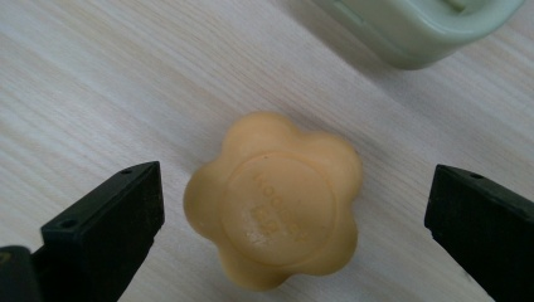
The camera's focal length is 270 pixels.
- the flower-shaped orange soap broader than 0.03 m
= yes
